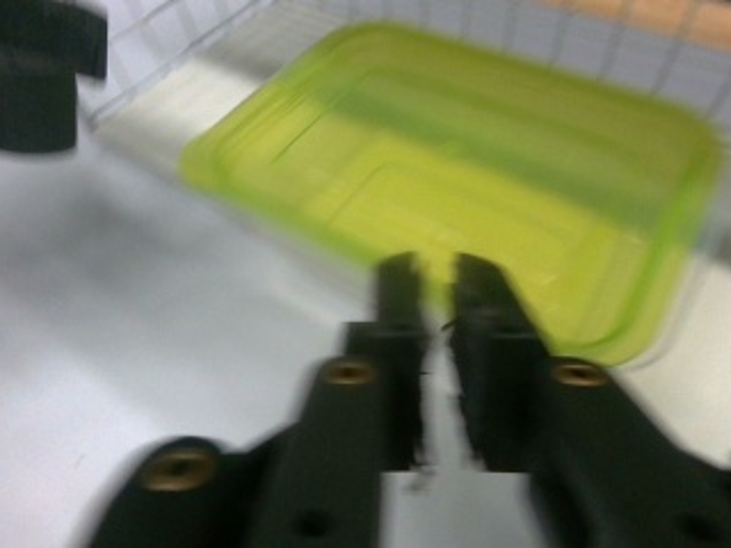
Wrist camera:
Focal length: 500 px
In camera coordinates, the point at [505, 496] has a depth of 160 millimeters.
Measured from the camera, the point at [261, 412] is 187 millimeters away.
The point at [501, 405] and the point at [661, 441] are 24 millimeters apart.
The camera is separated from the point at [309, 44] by 305 millimeters.
